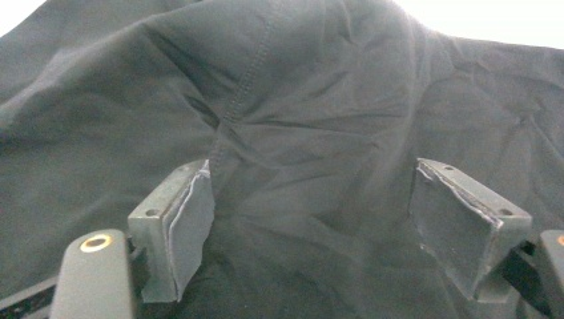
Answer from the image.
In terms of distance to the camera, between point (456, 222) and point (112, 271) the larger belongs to point (456, 222).
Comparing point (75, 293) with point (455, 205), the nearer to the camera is point (75, 293).
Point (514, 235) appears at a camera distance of six centimetres.
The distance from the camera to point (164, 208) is seven centimetres.
